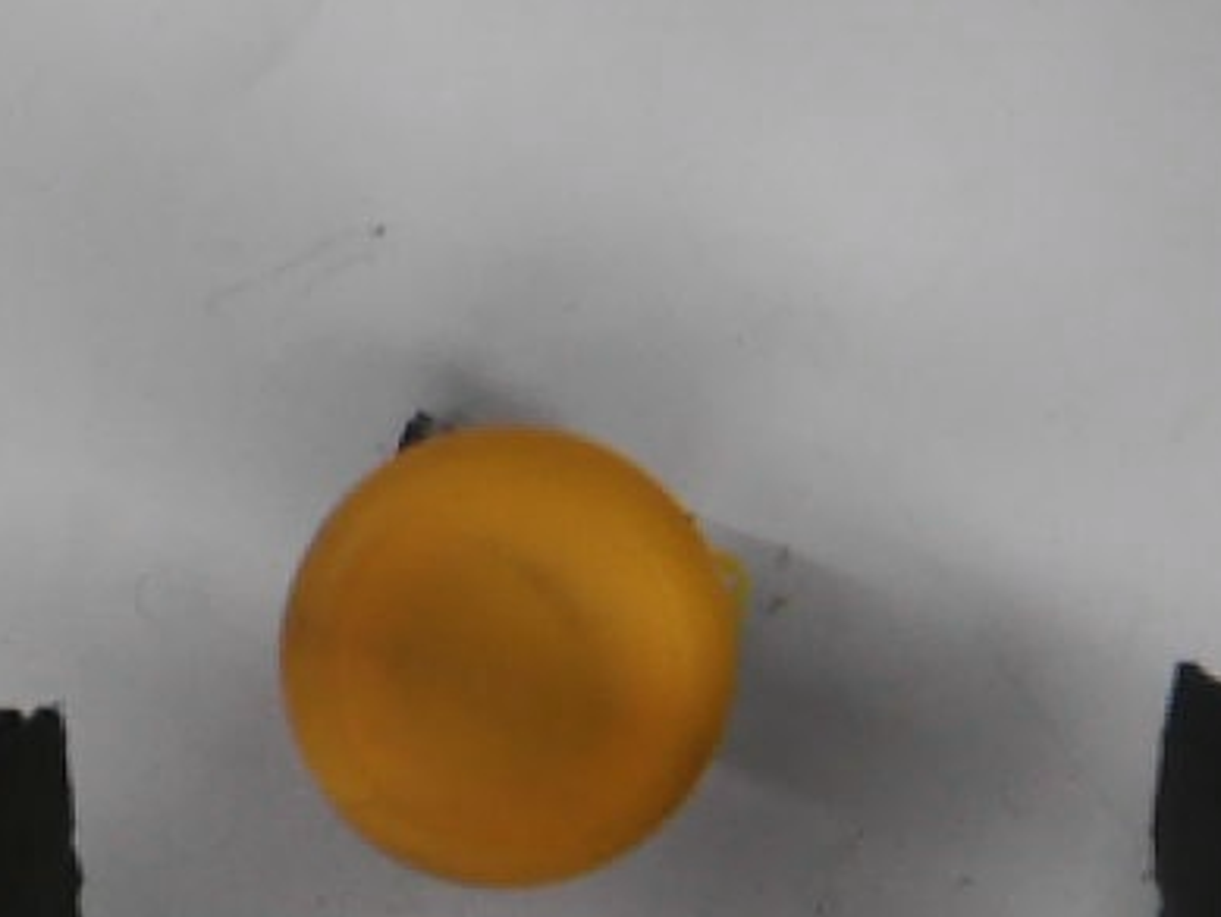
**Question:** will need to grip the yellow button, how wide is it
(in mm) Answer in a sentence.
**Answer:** The yellow button measures 39 mm across.

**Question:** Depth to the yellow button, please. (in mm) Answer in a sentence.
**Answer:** The yellow button appears at a camera distance of 130 mm.

